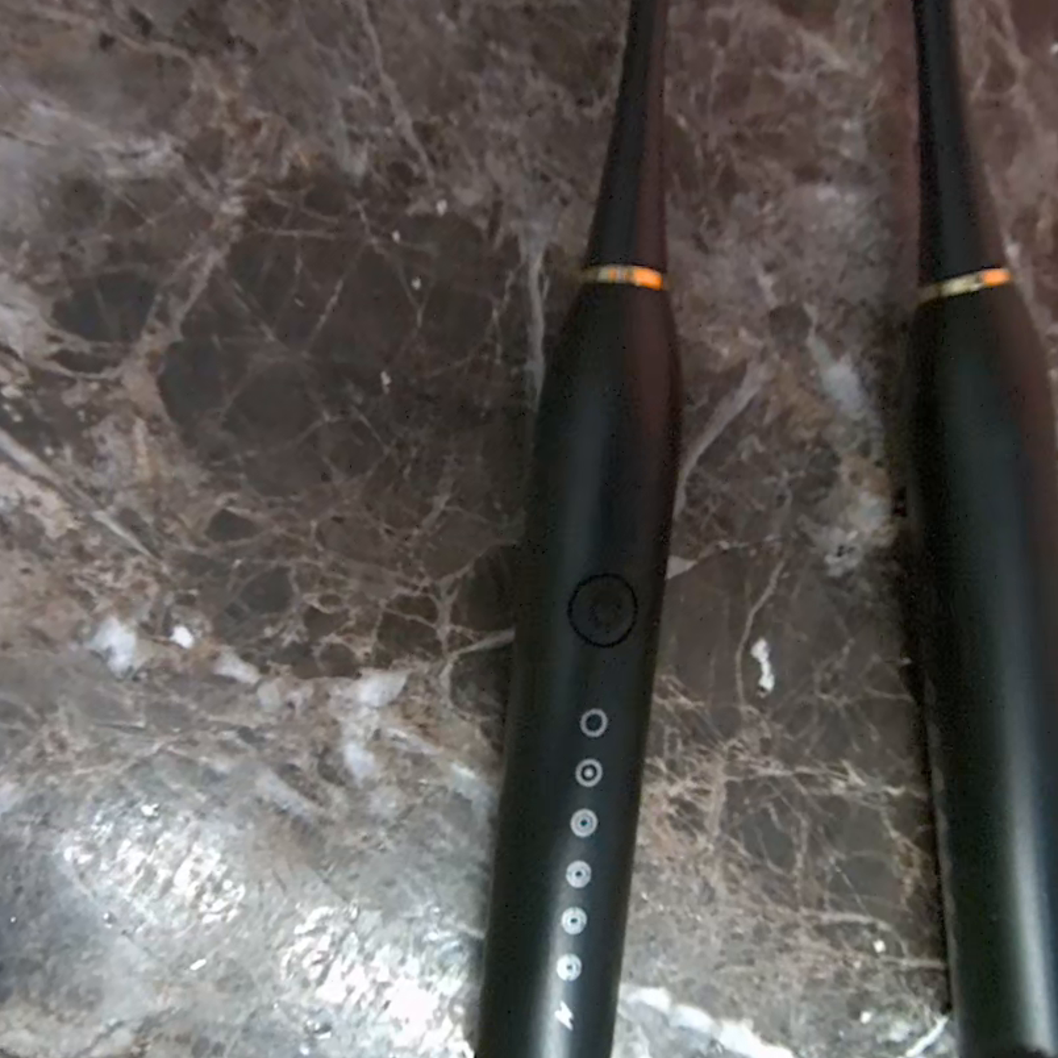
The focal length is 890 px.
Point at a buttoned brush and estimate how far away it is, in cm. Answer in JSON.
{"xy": [578, 691], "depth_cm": 13.8}
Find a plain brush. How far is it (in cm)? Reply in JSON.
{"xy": [1004, 691], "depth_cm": 14.9}
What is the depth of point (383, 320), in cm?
14.8
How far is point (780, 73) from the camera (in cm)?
15.0
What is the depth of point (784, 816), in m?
0.169
